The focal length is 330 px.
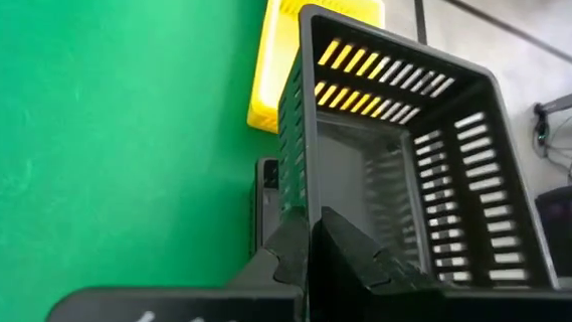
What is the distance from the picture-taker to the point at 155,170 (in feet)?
0.859

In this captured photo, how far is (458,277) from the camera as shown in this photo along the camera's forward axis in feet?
0.537

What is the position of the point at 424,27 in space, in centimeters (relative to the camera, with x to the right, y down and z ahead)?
(72.4, -69.6, 172.3)

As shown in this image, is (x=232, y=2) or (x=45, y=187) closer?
(x=45, y=187)

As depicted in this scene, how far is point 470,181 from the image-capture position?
16.3cm

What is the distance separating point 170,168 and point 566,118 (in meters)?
2.645

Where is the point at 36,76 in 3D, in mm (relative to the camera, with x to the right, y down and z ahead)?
(-191, -64, 243)

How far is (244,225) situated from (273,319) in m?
0.251

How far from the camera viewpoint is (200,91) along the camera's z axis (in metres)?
0.298

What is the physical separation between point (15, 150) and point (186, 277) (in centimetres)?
15.3

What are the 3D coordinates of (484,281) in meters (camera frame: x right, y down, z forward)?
(0.092, 0.056, 0.152)

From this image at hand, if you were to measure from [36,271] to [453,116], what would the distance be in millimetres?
276

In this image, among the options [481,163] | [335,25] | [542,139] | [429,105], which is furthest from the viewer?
[542,139]

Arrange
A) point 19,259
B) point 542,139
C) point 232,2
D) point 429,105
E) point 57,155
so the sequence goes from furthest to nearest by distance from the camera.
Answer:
point 542,139
point 232,2
point 57,155
point 19,259
point 429,105

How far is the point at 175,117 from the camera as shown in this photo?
281 millimetres

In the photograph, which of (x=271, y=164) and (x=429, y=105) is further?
(x=271, y=164)

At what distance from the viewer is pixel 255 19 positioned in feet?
1.138

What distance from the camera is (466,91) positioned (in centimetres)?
16.9

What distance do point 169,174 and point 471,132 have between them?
21.6cm

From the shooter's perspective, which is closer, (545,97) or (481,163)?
(481,163)

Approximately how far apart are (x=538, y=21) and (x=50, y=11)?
116.84 inches

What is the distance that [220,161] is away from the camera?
0.287 meters

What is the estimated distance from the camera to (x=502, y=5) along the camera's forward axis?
2.163m
